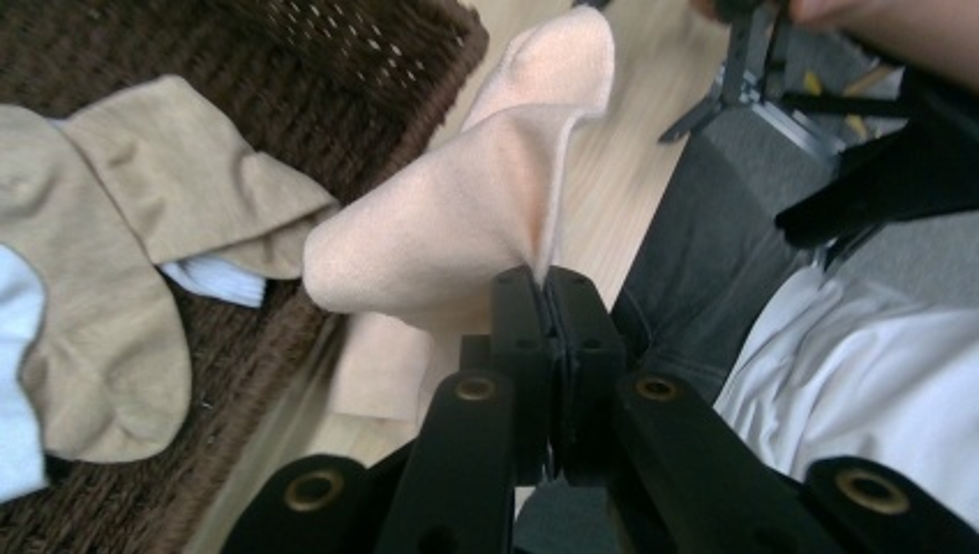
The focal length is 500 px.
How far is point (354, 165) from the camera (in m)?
0.284
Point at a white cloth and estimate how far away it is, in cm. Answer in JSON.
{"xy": [855, 379], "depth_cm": 36.3}
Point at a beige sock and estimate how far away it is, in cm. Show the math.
Location: (107, 363)
Opposite edges: (73, 146), (118, 461)
Size in pixels = √((118 - 73)² + (461 - 146)²) = 318 px
Physical size ≈ 14.3 cm
Distance = focal length · physical size / size in pixels = 500 · 14.3 / 318 = 22.5 cm
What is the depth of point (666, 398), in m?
0.069
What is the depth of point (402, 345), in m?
0.251
